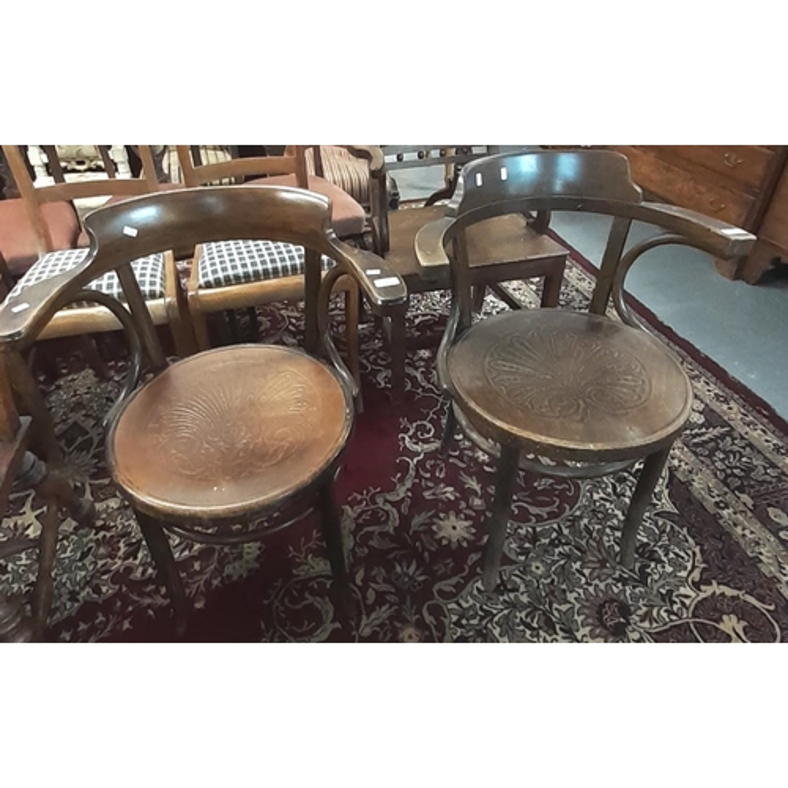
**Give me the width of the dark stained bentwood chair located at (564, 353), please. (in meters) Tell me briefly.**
roughly 0.56 metres

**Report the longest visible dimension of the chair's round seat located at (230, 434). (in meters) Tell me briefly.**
It's about 0.40 metres long.

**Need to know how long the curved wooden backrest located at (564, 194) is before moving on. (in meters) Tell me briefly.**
Roughly 0.61 metres at its longest.

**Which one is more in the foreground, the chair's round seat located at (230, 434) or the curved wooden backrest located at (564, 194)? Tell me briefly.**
The chair's round seat, I think.

